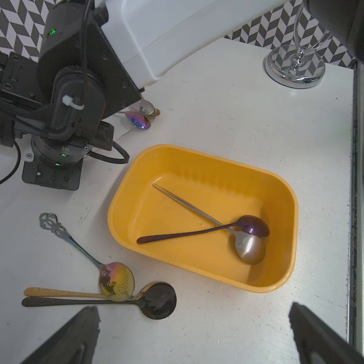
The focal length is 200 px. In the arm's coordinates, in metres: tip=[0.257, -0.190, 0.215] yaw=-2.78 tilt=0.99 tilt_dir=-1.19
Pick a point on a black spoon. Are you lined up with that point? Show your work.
Black spoon: pixel (159, 303)
Where the gripper would land if it went straight down: (186, 317)
Error right in the image ~ -0.035 m
Error up in the image ~ 0.014 m
Image right, in the arm's axes = (cos(yaw), sin(yaw)) = (cos(-2.78), sin(-2.78)) = (-0.935, -0.354)
Image up, in the arm's axes = (-sin(yaw), cos(yaw)) = (0.354, -0.935)
Move = error right * image right + error up * image up = -0.035 * (-0.935, -0.354) + 0.014 * (0.354, -0.935) = (0.038, -0.001) m
Target = tip + move = (0.257, -0.190) + (0.038, -0.001) = (0.295, -0.191) m
Distance to move = sqrt(0.038**2 + (-0.001)**2) = 0.038 m
Lined up (within 0.02 m)? 0.038 >= 0.02, so no
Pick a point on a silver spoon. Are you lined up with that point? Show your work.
Silver spoon: pixel (248, 248)
Where the gripper would land if it went straight down: (186, 317)
Error right in the image ~ 0.091 m
Error up in the image ~ 0.082 m
Image right, in the arm's axes = (cos(yaw), sin(yaw)) = (cos(-2.78), sin(-2.78)) = (-0.935, -0.354)
Image up, in the arm's axes = (-sin(yaw), cos(yaw)) = (0.354, -0.935)
Move = error right * image right + error up * image up = 0.091 * (-0.935, -0.354) + 0.082 * (0.354, -0.935) = (-0.056, -0.109) m
Target = tip + move = (0.257, -0.190) + (-0.056, -0.109) = (0.201, -0.299) m
Distance to move = sqrt((-0.056)**2 + (-0.109)**2) = 0.123 m
Lined up (within 0.02 m)? 0.123 >= 0.02, so no
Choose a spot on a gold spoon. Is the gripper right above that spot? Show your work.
Gold spoon: pixel (63, 293)
Where the gripper would land if it went straight down: (186, 317)
Error right in the image ~ -0.170 m
Error up in the image ~ 0.027 m
Image right, in the arm's axes = (cos(yaw), sin(yaw)) = (cos(-2.78), sin(-2.78)) = (-0.935, -0.354)
Image up, in the arm's axes = (-sin(yaw), cos(yaw)) = (0.354, -0.935)
Move = error right * image right + error up * image up = -0.170 * (-0.935, -0.354) + 0.027 * (0.354, -0.935) = (0.169, 0.035) m
Target = tip + move = (0.257, -0.190) + (0.169, 0.035) = (0.426, -0.155) m
Distance to move = sqrt(0.169**2 + 0.035**2) = 0.173 m
Lined up (within 0.02 m)? 0.173 >= 0.02, so no
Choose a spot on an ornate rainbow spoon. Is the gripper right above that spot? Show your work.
Ornate rainbow spoon: pixel (117, 281)
Where the gripper would land if it went straight down: (186, 317)
Error right in the image ~ -0.092 m
Error up in the image ~ 0.039 m
Image right, in the arm's axes = (cos(yaw), sin(yaw)) = (cos(-2.78), sin(-2.78)) = (-0.935, -0.354)
Image up, in the arm's axes = (-sin(yaw), cos(yaw)) = (0.354, -0.935)
Move = error right * image right + error up * image up = -0.092 * (-0.935, -0.354) + 0.039 * (0.354, -0.935) = (0.100, -0.004) m
Target = tip + move = (0.257, -0.190) + (0.100, -0.004) = (0.357, -0.194) m
Distance to move = sqrt(0.100**2 + (-0.004)**2) = 0.100 m
Lined up (within 0.02 m)? 0.100 >= 0.02, so no
